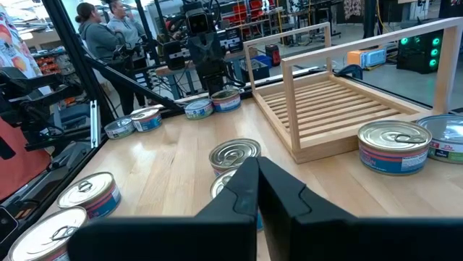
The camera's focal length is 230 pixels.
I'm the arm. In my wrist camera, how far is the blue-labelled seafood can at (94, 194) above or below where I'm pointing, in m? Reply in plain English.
Should be 0.162 meters down.
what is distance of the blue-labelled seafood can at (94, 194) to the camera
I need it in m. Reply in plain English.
0.357 meters.
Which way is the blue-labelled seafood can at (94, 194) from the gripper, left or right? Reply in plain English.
Left!
